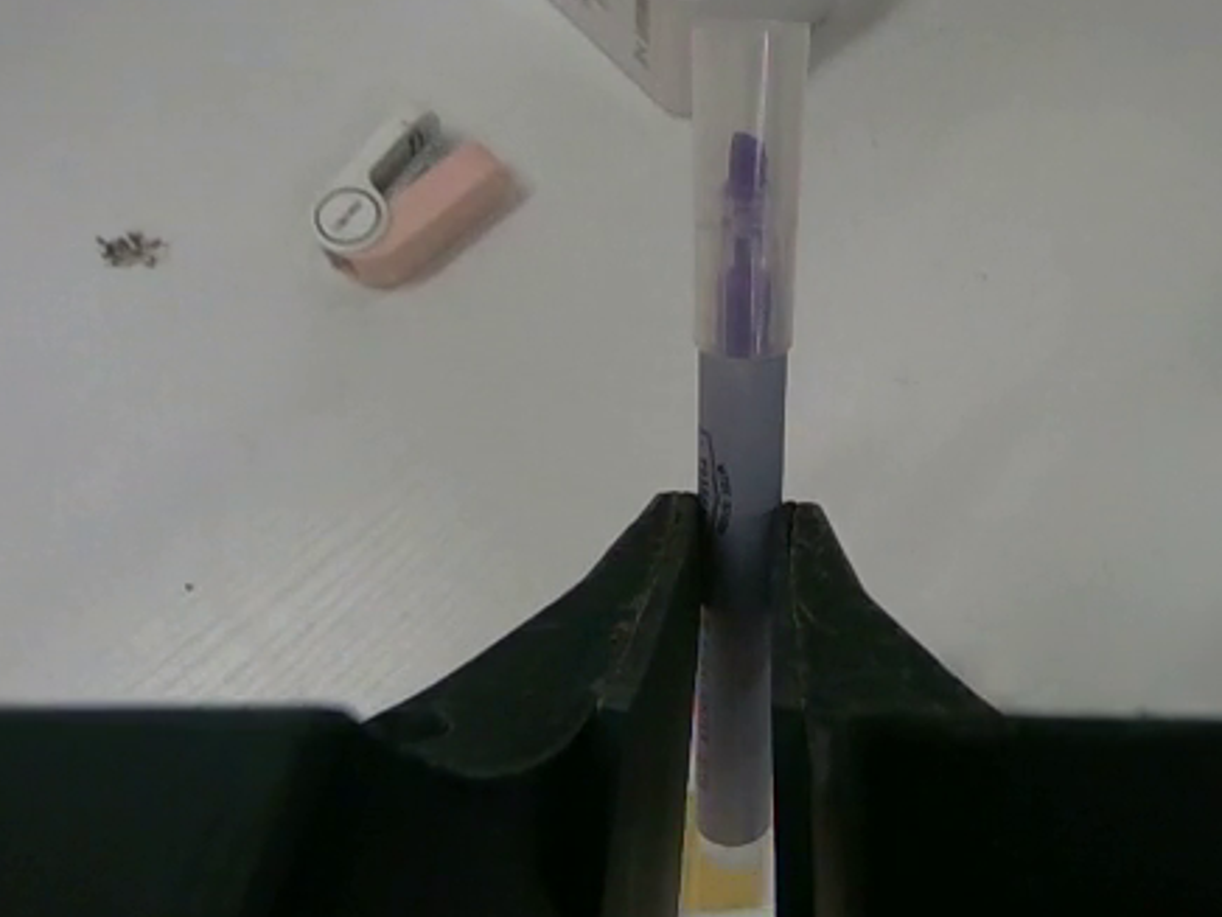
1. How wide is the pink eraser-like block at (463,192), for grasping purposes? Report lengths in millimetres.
28 mm
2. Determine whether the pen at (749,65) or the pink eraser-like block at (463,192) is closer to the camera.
The pen
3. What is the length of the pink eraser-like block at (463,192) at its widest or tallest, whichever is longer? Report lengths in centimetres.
6 cm
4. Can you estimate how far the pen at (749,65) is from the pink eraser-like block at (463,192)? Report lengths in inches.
11 in
